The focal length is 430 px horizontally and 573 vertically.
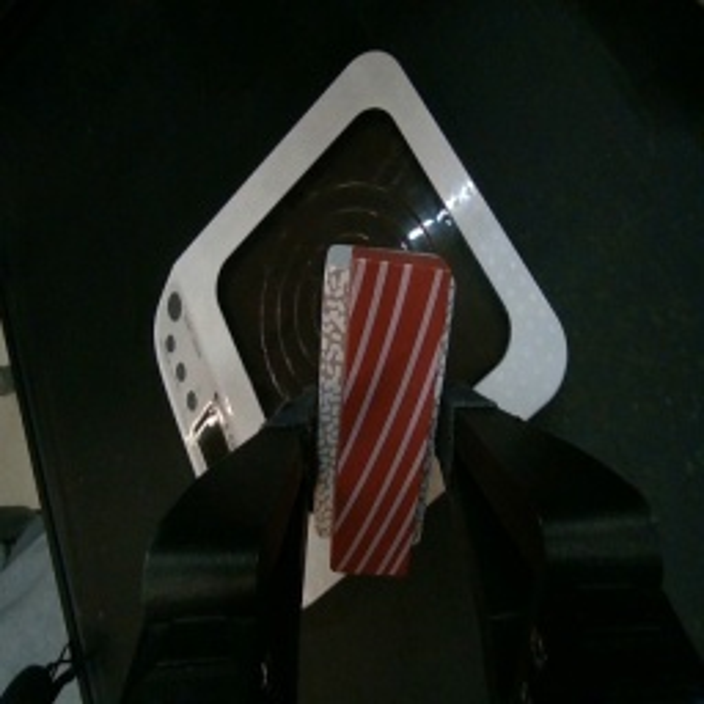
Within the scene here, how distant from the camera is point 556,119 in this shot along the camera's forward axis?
0.673 feet

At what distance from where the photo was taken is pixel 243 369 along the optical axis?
0.739 feet

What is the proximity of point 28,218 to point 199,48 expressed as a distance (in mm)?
163

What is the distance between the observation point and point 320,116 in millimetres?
224

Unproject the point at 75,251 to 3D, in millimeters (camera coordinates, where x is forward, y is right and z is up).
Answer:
(297, -193, 51)

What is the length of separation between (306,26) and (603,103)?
164 mm

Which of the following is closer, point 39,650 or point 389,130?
point 389,130

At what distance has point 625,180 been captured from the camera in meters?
0.193

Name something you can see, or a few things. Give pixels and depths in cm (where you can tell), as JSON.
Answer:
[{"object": "stove", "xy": [413, 207], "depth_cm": 20.8}, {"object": "salmon sushi", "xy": [383, 408]}]

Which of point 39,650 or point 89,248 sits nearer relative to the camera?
point 89,248

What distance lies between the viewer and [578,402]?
190 mm

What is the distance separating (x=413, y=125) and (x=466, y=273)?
6.1 centimetres

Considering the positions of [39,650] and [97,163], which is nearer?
[97,163]

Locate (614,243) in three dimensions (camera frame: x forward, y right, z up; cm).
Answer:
(19.2, 11.7, 3.6)

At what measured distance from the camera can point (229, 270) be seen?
0.768ft

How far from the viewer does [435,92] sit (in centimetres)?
22.4

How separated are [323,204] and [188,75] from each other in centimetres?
13.3

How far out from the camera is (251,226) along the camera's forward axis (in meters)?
0.231
